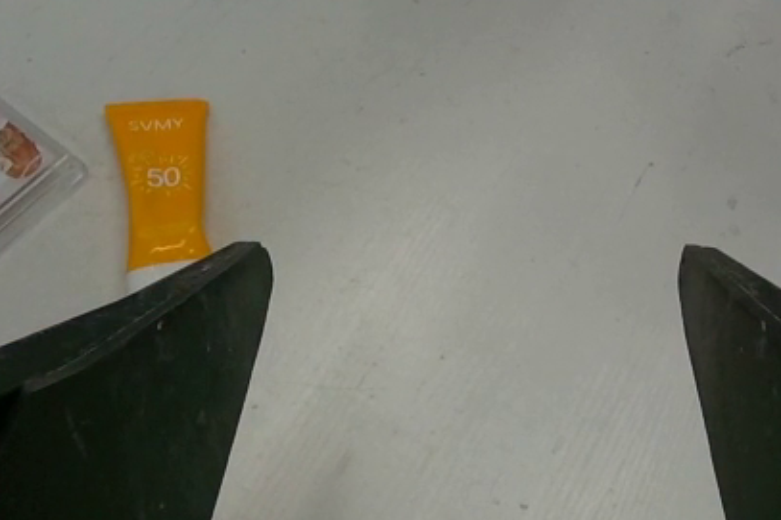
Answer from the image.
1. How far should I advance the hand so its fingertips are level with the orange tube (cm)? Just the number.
15
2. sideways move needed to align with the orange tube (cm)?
left 15
